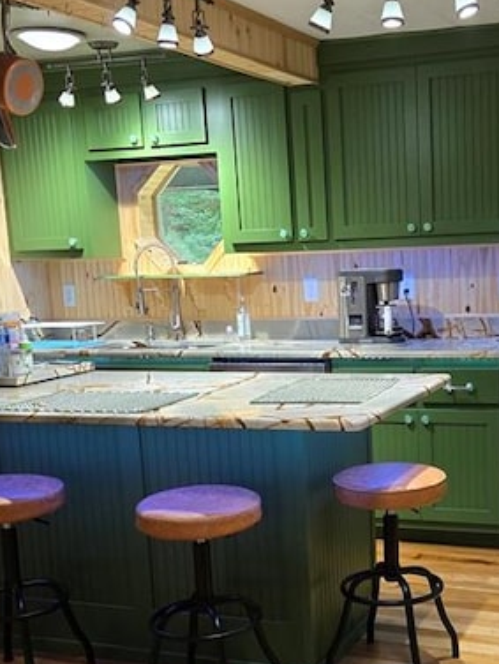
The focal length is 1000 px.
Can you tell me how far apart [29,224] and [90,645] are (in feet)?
10.1

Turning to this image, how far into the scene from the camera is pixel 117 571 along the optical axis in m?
3.59

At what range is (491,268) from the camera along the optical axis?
518cm

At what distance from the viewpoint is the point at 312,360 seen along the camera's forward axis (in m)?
4.87

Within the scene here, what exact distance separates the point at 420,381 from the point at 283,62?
79.8 inches

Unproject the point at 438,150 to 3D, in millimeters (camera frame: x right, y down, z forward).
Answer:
(942, -899, 5020)

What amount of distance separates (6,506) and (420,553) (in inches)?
85.7

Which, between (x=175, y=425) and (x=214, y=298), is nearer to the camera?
(x=175, y=425)

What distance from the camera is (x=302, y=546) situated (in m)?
3.25

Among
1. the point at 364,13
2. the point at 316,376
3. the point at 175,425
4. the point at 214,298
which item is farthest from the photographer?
the point at 214,298

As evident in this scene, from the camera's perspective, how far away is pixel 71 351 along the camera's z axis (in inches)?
222

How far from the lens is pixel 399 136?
5104 mm

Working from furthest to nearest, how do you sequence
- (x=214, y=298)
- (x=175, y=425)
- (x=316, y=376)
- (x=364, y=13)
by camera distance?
(x=214, y=298) → (x=364, y=13) → (x=316, y=376) → (x=175, y=425)

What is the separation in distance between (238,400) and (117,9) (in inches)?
58.0

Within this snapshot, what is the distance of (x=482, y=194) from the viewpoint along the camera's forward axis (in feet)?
16.2

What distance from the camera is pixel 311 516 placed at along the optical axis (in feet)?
10.7

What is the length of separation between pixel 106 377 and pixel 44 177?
2256mm

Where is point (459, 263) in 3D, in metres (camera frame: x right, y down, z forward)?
(1.11, -0.36, 5.26)

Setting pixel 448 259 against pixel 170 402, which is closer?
pixel 170 402

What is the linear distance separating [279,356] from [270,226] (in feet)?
2.65

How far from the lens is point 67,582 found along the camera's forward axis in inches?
146

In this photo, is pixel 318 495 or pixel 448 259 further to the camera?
pixel 448 259

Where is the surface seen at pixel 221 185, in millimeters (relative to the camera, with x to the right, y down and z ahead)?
(-140, -775, 5531)
